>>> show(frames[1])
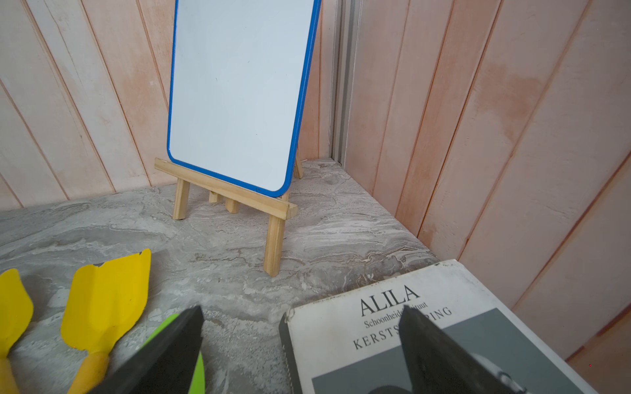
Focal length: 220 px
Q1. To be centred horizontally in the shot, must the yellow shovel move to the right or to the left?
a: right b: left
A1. a

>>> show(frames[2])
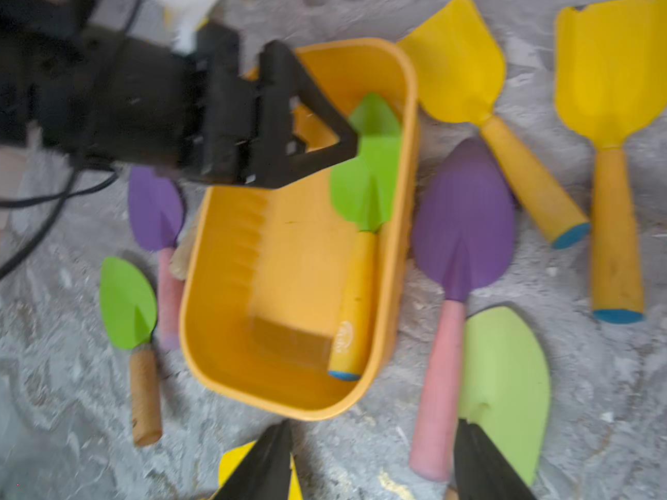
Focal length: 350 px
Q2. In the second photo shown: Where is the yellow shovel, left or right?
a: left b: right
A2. b

